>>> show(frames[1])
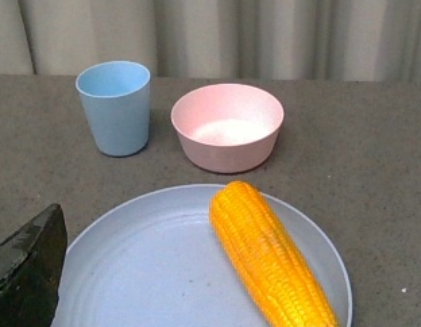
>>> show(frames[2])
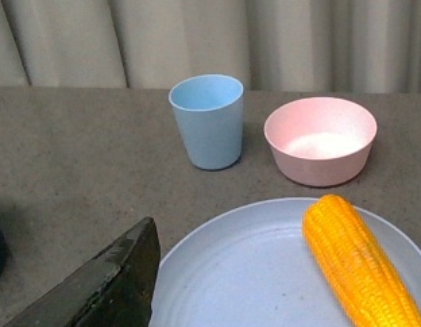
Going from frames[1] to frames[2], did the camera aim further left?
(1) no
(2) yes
2
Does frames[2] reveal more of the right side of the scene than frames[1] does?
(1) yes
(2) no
2
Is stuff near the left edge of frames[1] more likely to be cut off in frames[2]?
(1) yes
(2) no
2
